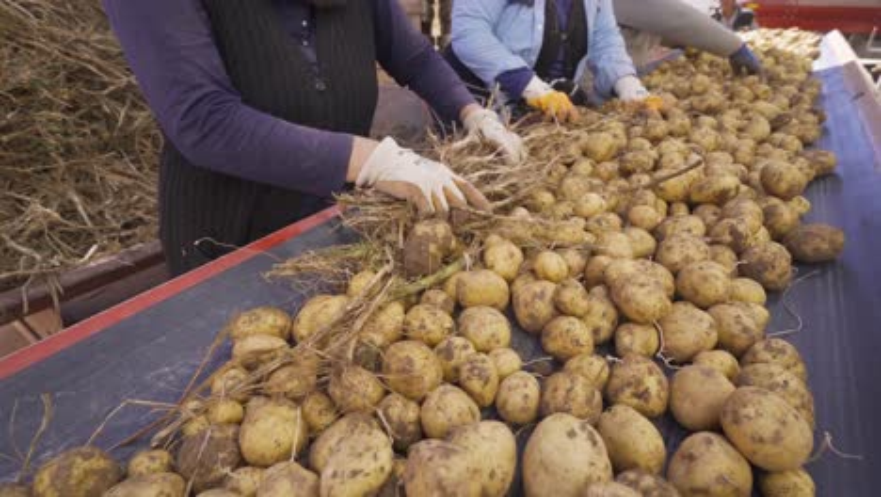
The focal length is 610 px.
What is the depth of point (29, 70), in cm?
135.2
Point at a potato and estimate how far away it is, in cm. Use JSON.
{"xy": [767, 430], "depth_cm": 59.4}
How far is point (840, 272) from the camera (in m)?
0.899
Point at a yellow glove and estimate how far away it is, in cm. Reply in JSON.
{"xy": [550, 102], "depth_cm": 133.5}
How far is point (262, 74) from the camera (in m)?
0.936
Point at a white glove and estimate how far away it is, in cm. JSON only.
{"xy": [416, 179], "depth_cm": 90.0}
